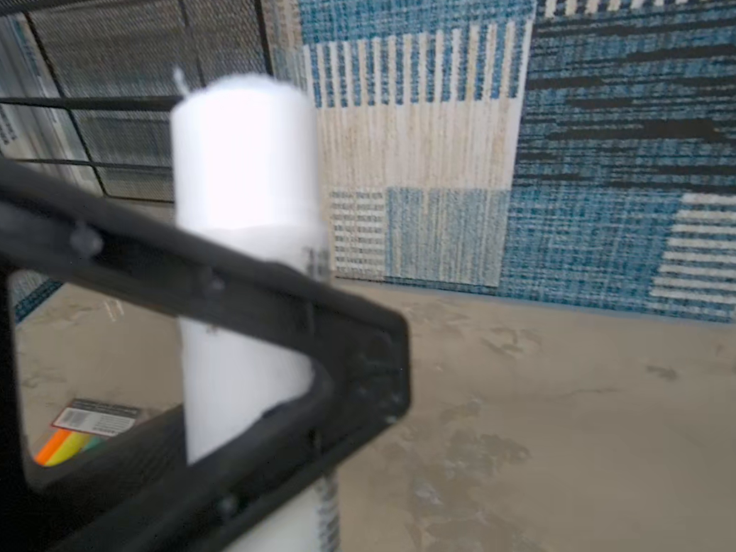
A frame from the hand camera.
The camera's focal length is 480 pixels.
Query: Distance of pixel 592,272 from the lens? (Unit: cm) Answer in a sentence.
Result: I'd say 56.6 cm.
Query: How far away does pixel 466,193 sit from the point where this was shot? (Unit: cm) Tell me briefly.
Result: Depth: 55.7 cm.
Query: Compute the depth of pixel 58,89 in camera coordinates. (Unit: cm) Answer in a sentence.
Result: I'd estimate 59.6 cm.
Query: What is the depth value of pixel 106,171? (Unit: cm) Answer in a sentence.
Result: I'd say 64.1 cm.
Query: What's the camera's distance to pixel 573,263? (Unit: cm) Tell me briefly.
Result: Looks like 56.5 cm.
